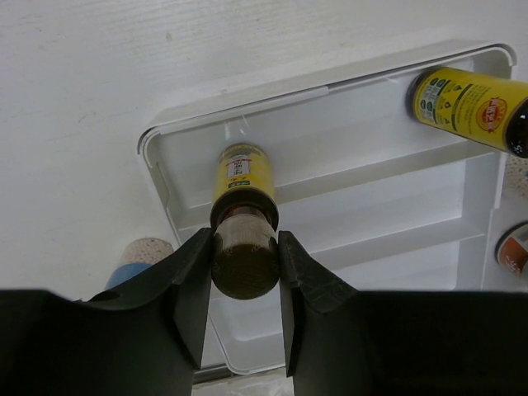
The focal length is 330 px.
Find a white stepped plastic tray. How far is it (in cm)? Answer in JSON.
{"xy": [385, 195], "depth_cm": 30.0}
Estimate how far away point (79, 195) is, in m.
0.283
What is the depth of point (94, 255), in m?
0.312
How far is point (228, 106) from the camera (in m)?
0.224
